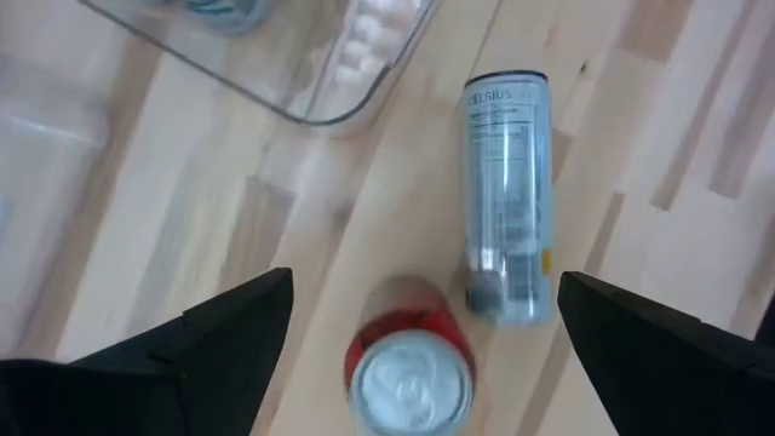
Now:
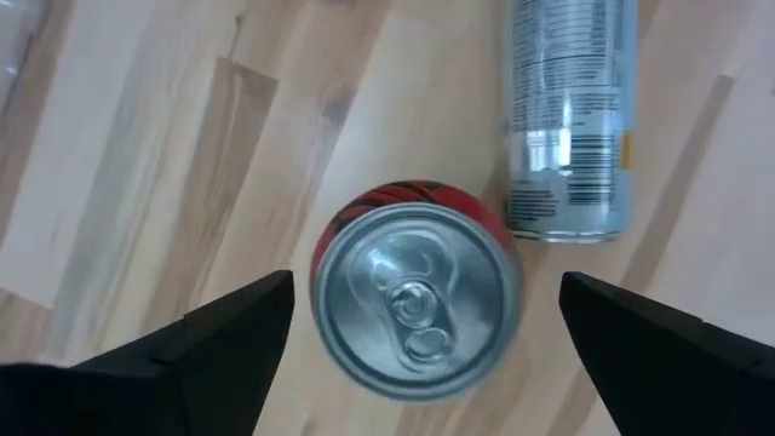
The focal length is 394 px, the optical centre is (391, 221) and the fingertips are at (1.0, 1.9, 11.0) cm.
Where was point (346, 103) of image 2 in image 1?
[348, 212]
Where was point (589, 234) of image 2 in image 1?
[522, 319]
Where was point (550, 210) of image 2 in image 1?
[497, 300]
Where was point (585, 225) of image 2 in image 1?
[520, 313]
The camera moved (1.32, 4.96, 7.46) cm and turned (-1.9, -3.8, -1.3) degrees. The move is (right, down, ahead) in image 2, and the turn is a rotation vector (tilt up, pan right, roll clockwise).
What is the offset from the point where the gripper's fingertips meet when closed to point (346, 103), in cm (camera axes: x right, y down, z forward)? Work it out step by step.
Same point in image 1: (348, 212)
Lens distortion: small
With the camera's turn undone = (348, 212) rotated by (1.9, 3.8, 1.3) degrees = (375, 198)
Parallax in y = 198 - 103 = 95 px
Pixels from centre = 198 - 221 = -23 px
Depth = (focal length * move down - pixels from centre * move ahead) / parallax = (394 * 4.96 - (-23) * 7.46) / 95 = (1954.24 - (-171.58)) / 95 = 2125.82 / 95 = 22.4 cm
Right of the camera = (x - centre x) * depth / focal length = (346 - 391) * 22.4 / 394 = -2.6 cm
Down from the camera = (y - centre y) * depth / focal length = (103 - 221) * 22.4 / 394 = -6.7 cm
Offset = (right, down, depth) - fingertips = (-2.6, -6.7, 22.4) - (1.0, 1.9, 11.0) = (-3.6, -8.6, 11.4) cm
Would closing now pinch that exact spot? no
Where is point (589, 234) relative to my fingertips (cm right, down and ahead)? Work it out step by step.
Same point in image 1: (522, 319)
Lens distortion: small
With the camera's turn undone = (522, 319) rotated by (1.9, 3.8, 1.3) degrees = (548, 311)
Parallax in y = 311 - 234 = 77 px
Pixels from centre = 311 - 221 = 90 px
Depth = (focal length * move down - pixels from centre * move ahead) / parallax = (394 * 4.96 - 90 * 7.46) / 77 = (1954.24 - 671.4) / 77 = 1282.84 / 77 = 16.7 cm
Right of the camera = (x - centre x) * depth / focal length = (589 - 391) * 16.7 / 394 = 8.4 cm
Down from the camera = (y - centre y) * depth / focal length = (234 - 221) * 16.7 / 394 = 0.6 cm
Offset = (right, down, depth) - fingertips = (8.4, 0.6, 16.7) - (1.0, 1.9, 11.0) = (7.4, -1.3, 5.7) cm
Would closing now pinch that exact spot? no
